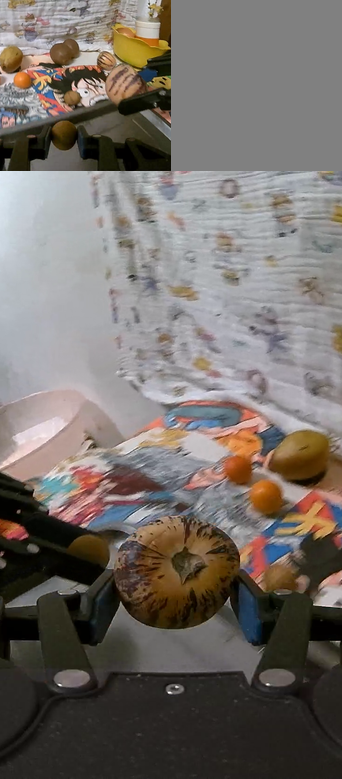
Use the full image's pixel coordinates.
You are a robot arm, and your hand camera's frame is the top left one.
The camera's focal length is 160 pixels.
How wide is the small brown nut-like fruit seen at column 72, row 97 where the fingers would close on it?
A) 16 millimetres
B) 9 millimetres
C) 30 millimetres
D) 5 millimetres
C
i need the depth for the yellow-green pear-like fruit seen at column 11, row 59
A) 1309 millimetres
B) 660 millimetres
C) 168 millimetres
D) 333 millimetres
D
